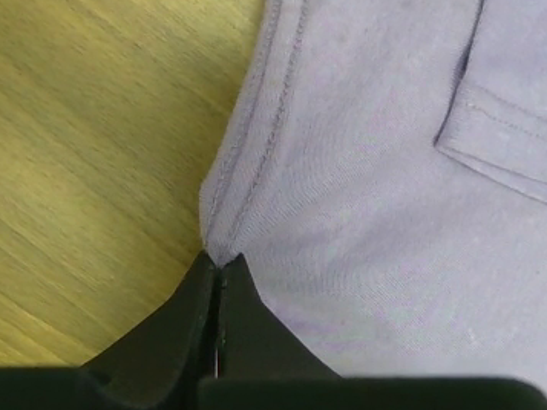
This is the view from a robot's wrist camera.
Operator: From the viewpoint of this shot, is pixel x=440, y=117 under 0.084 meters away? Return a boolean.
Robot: False
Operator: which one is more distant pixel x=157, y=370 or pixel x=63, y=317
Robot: Pixel x=63, y=317.
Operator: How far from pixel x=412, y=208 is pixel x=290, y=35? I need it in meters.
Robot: 0.068 meters.
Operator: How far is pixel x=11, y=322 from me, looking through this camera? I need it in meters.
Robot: 0.201 meters.
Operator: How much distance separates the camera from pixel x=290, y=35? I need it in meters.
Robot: 0.178 meters.
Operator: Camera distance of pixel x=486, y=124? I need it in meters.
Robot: 0.191 meters.
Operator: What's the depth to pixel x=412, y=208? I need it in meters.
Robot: 0.196 meters.
